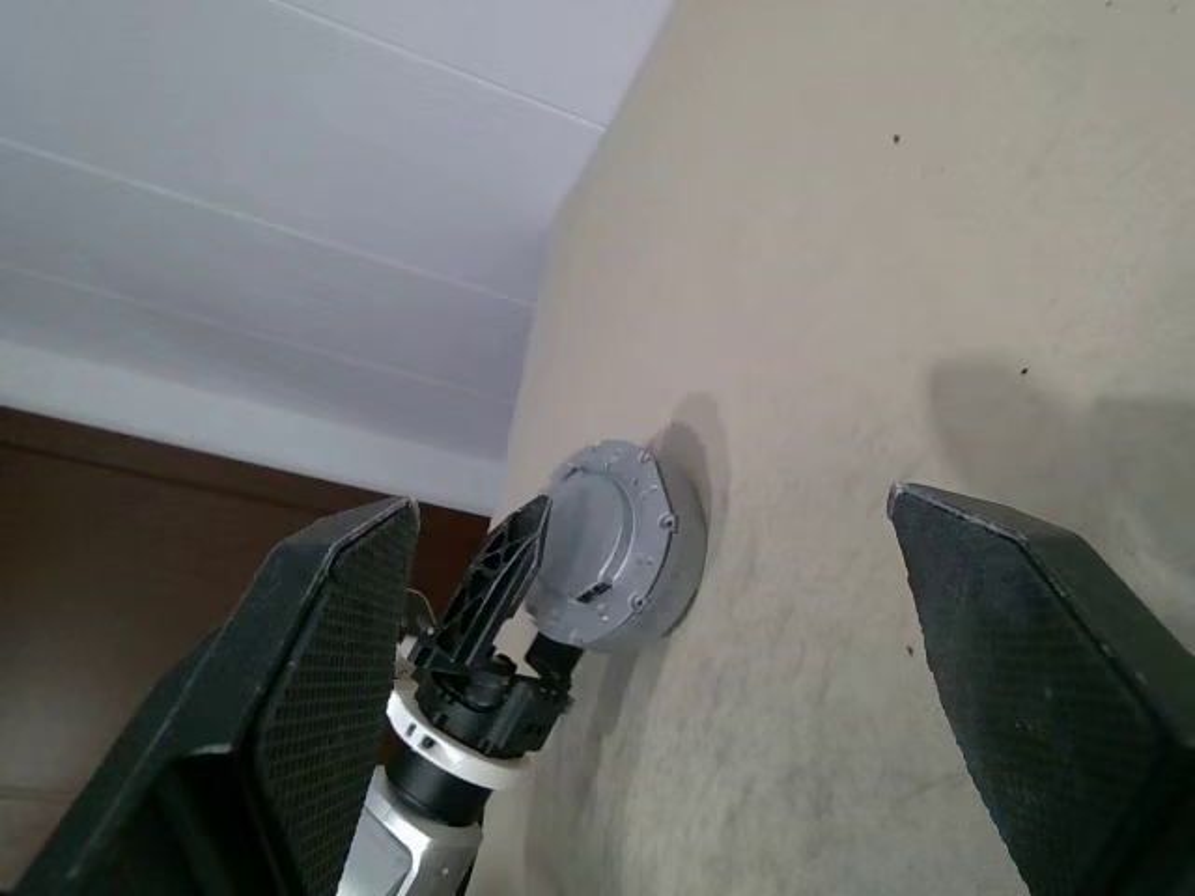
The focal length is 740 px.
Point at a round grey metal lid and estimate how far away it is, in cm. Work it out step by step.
Location: (624, 546)
Opposite edges: (602, 649), (639, 447)
Apparent size = √((639 − 602)² + (649 − 447)²) = 205 px
Real size ≈ 8.8 cm
Depth = focal length × real size ÷ apparent size = 740 × 8.8 ÷ 205 = 31.8 cm
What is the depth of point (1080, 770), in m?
0.065
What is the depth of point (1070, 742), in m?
0.066
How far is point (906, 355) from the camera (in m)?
0.210
